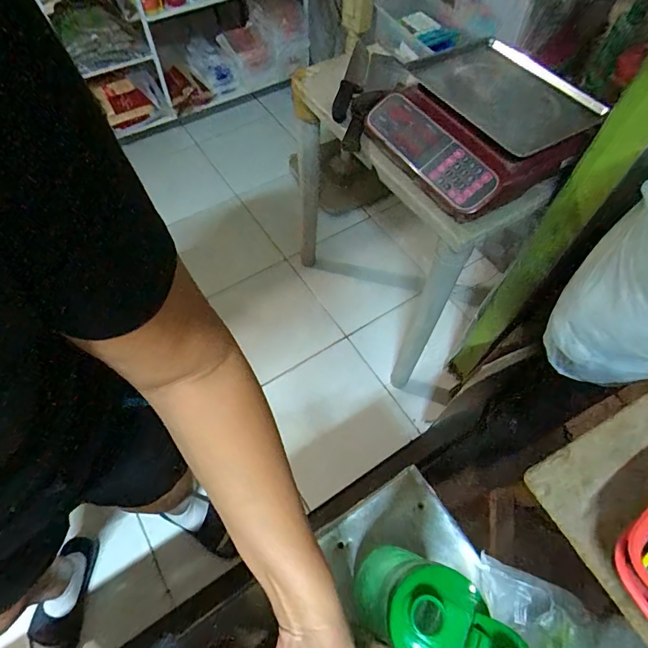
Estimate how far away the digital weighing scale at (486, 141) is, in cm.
81.9
